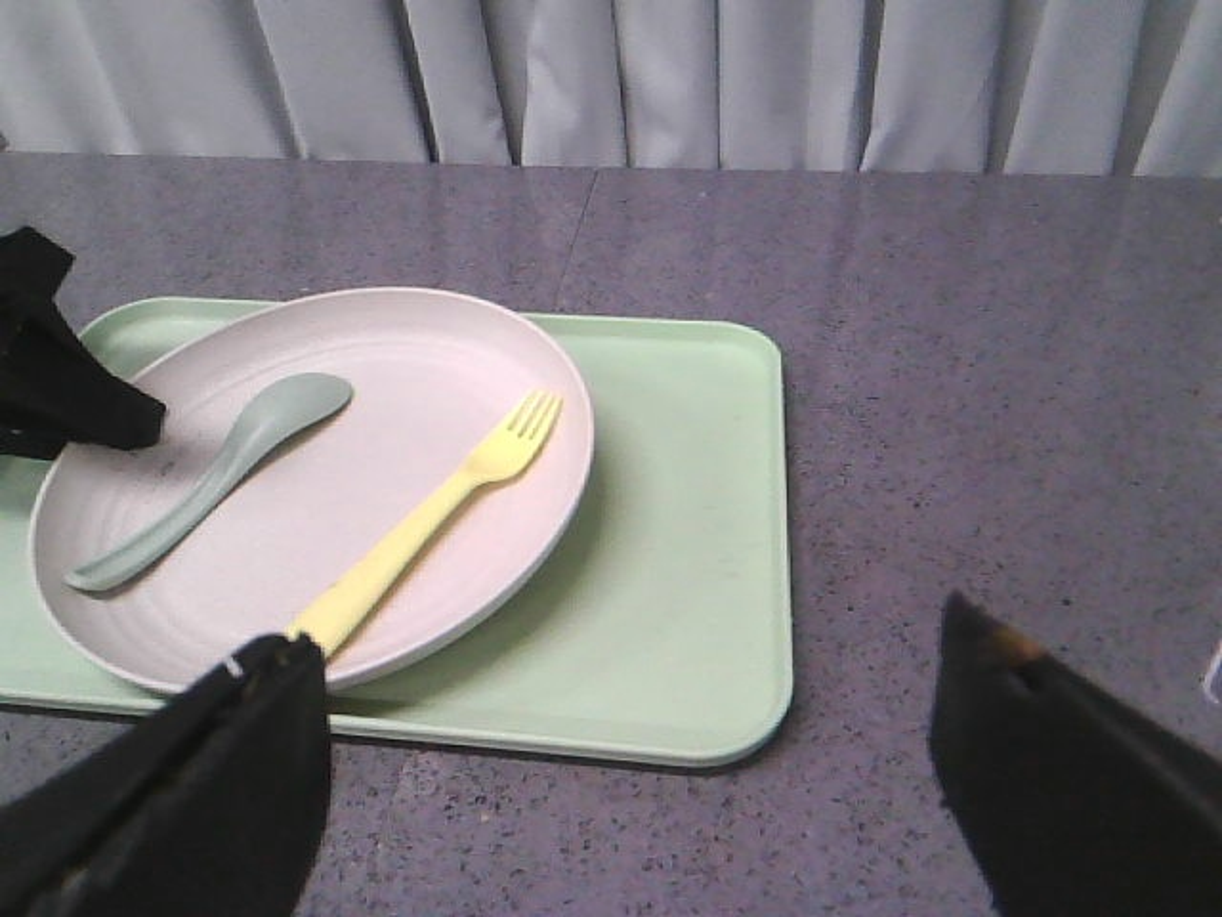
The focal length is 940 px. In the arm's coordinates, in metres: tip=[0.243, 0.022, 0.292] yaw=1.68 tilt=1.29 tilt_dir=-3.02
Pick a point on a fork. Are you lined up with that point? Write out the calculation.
Fork: pixel (516, 440)
Going straight down, the gripper lands: below the image
Offset right in the image ~ -0.057 m
Offset up in the image ~ 0.275 m
Image right, in the arm's axes = (cos(yaw), sin(yaw)) = (cos(1.68), sin(1.68)) = (-0.109, 0.994)
Image up, in the arm's axes = (-sin(yaw), cos(yaw)) = (-0.994, -0.109)
Move = offset right * image right + offset up * image up = -0.057 * (-0.109, 0.994) + 0.275 * (-0.994, -0.109) = (-0.267, -0.087) m
Target = tip + move = (0.243, 0.022) + (-0.267, -0.087) = (-0.024, -0.065) m
Distance to move = sqrt((-0.267)**2 + (-0.087)**2) = 0.281 m
Lined up (within 0.02 m)? 0.281 >= 0.02, so no
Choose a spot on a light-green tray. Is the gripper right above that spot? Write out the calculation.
Light-green tray: pixel (642, 648)
Going straight down, the gripper lands: below the image
Offset right in the image ~ -0.003 m
Offset up in the image ~ 0.159 m
Image right, in the arm's axes = (cos(yaw), sin(yaw)) = (cos(1.68), sin(1.68)) = (-0.109, 0.994)
Image up, in the arm's axes = (-sin(yaw), cos(yaw)) = (-0.994, -0.109)
Move = offset right * image right + offset up * image up = -0.003 * (-0.109, 0.994) + 0.159 * (-0.994, -0.109) = (-0.158, -0.020) m
Target = tip + move = (0.243, 0.022) + (-0.158, -0.020) = (0.085, 0.002) m
Distance to move = sqrt((-0.158)**2 + (-0.020)**2) = 0.159 m
Lined up (within 0.02 m)? 0.159 >= 0.02, so no
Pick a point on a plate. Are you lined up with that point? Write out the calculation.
Plate: pixel (434, 362)
Going straight down, the gripper lands: below the image
Offset right in the image ~ -0.103 m
Offset up in the image ~ 0.331 m
Image right, in the arm's axes = (cos(yaw), sin(yaw)) = (cos(1.68), sin(1.68)) = (-0.109, 0.994)
Image up, in the arm's axes = (-sin(yaw), cos(yaw)) = (-0.994, -0.109)
Move = offset right * image right + offset up * image up = -0.103 * (-0.109, 0.994) + 0.331 * (-0.994, -0.109) = (-0.318, -0.138) m
Target = tip + move = (0.243, 0.022) + (-0.318, -0.138) = (-0.075, -0.116) m
Distance to move = sqrt((-0.318)**2 + (-0.138)**2) = 0.347 m
Lined up (within 0.02 m)? 0.347 >= 0.02, so no
